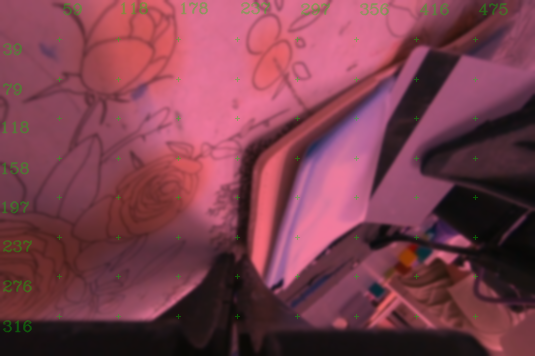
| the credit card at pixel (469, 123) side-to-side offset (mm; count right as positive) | +97 |
